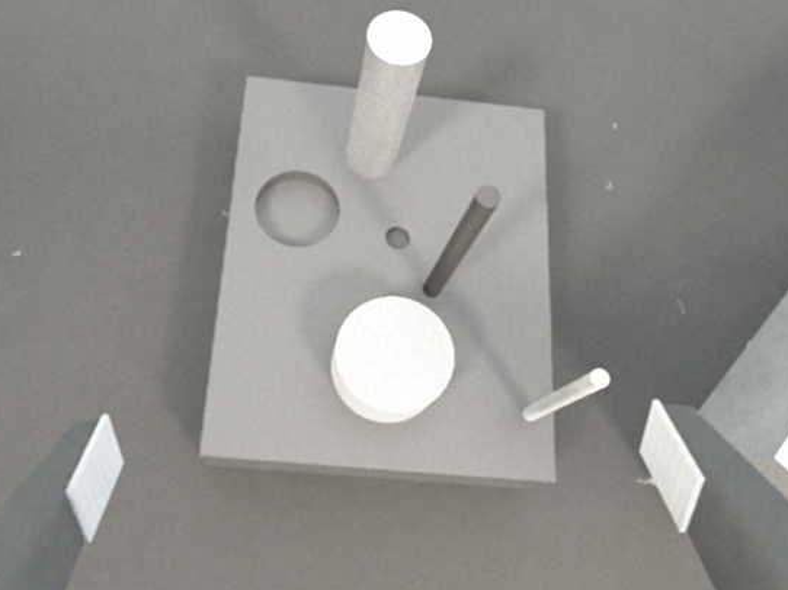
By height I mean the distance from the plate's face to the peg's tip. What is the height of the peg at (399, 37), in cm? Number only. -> 5.5
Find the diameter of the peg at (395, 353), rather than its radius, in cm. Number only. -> 3.3
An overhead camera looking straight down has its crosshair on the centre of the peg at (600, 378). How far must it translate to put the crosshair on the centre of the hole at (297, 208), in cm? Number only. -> 9.7
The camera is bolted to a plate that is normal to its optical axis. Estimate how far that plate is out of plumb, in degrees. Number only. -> 67
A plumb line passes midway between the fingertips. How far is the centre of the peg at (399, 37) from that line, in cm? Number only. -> 11.0
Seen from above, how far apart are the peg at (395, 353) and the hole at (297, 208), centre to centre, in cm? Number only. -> 5.9
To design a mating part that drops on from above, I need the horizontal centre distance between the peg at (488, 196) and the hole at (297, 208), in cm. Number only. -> 5.0
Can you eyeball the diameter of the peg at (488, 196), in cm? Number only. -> 0.6
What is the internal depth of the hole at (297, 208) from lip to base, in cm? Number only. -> 0.6
